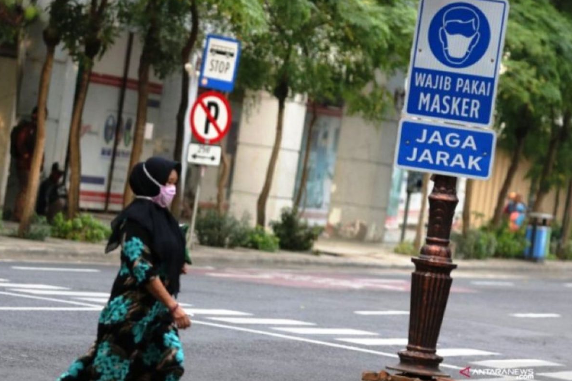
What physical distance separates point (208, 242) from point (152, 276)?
21299 mm

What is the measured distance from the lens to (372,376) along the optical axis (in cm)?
1131

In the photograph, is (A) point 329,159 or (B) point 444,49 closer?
(B) point 444,49

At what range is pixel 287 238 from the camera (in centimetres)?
3222

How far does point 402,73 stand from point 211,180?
17.3 feet

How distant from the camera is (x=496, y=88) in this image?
11321mm

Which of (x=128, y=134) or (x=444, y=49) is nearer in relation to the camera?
(x=444, y=49)

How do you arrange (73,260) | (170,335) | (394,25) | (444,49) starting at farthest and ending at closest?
(394,25), (73,260), (444,49), (170,335)

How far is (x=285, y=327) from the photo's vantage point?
57.0 ft

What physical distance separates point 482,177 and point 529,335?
9.45 m

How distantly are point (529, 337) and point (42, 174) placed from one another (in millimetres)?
12430

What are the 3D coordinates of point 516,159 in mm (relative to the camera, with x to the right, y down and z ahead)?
(5678, -773, 39535)

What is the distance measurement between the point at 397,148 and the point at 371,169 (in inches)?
1190

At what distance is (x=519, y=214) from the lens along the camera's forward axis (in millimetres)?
44660

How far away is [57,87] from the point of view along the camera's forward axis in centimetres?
3045

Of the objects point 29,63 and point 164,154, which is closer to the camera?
point 29,63

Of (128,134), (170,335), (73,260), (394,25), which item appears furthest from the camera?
(128,134)

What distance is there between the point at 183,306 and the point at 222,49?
29.3 ft

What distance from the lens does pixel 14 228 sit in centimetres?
2629

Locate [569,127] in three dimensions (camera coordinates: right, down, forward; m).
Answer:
(7.18, -1.60, 40.66)

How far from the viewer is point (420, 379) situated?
10977mm

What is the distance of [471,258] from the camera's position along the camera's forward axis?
126 feet

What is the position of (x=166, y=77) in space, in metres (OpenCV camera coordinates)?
(-2.59, -2.45, 34.90)
